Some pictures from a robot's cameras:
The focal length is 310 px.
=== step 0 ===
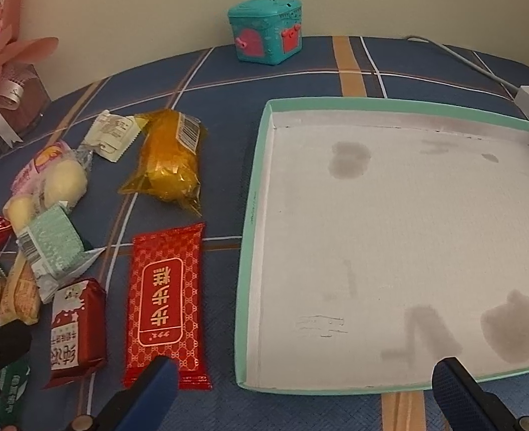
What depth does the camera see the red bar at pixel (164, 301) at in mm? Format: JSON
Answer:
{"estimate_mm": 187}
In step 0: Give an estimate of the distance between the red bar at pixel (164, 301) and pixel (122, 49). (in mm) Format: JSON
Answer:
{"estimate_mm": 498}
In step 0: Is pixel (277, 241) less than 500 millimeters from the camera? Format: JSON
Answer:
{"estimate": true}
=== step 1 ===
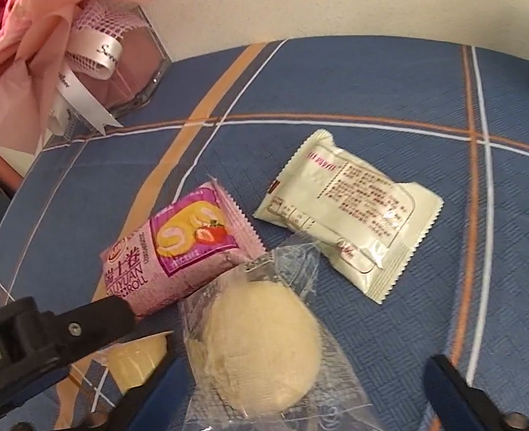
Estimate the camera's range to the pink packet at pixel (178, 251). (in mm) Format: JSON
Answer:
{"estimate_mm": 149}
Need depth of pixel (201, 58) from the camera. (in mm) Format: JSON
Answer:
{"estimate_mm": 366}
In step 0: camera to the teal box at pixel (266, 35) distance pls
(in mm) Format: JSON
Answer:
{"estimate_mm": 348}
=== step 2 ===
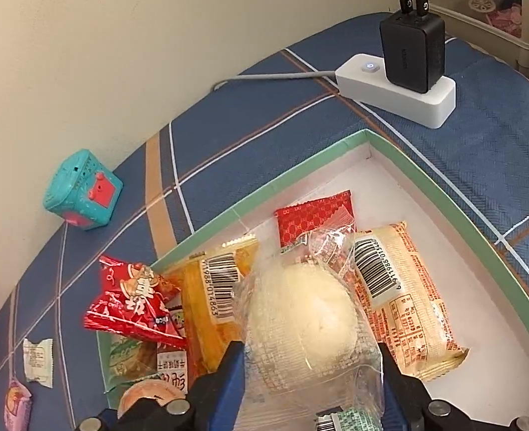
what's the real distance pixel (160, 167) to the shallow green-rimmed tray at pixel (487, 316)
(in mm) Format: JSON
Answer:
{"estimate_mm": 374}
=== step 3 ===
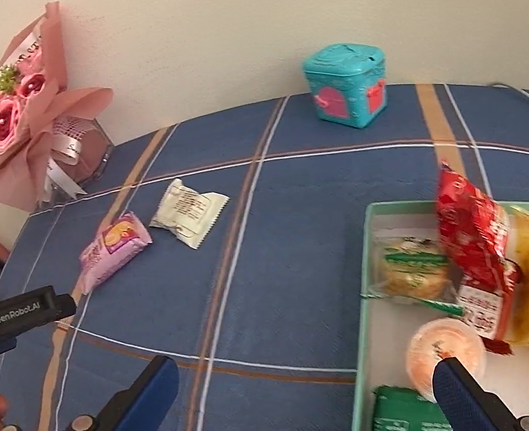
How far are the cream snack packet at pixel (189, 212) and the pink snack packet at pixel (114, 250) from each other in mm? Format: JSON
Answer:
{"estimate_mm": 97}
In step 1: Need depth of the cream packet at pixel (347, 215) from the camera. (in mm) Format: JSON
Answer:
{"estimate_mm": 145}
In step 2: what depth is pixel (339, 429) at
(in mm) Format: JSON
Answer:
{"estimate_mm": 127}
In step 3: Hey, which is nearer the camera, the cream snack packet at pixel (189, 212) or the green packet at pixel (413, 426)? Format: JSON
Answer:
{"estimate": "green packet"}
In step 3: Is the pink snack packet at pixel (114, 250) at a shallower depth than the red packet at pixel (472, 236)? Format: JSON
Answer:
{"estimate": false}
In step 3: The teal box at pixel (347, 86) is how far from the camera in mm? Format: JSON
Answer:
{"estimate_mm": 308}
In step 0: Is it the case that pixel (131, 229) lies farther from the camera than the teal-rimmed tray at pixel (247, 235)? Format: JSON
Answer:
{"estimate": true}
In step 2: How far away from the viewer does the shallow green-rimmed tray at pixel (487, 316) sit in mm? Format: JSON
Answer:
{"estimate_mm": 143}
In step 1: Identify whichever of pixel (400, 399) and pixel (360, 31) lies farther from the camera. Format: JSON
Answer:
{"estimate": "pixel (360, 31)"}
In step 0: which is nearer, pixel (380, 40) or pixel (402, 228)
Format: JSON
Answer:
{"estimate": "pixel (402, 228)"}
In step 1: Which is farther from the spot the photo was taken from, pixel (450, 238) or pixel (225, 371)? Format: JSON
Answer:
{"estimate": "pixel (450, 238)"}
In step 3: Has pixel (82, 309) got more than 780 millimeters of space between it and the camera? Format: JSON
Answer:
{"estimate": false}
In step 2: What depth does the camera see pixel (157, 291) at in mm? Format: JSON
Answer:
{"estimate_mm": 204}
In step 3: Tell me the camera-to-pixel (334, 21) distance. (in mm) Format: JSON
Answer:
{"estimate_mm": 353}
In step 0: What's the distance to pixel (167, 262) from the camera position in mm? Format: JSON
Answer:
{"estimate_mm": 206}
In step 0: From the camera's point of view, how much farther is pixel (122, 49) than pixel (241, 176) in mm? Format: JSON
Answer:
{"estimate_mm": 206}
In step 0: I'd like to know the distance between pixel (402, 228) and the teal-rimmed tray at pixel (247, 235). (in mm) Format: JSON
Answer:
{"estimate_mm": 108}
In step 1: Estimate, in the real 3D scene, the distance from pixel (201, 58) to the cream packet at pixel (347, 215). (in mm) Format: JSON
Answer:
{"estimate_mm": 330}
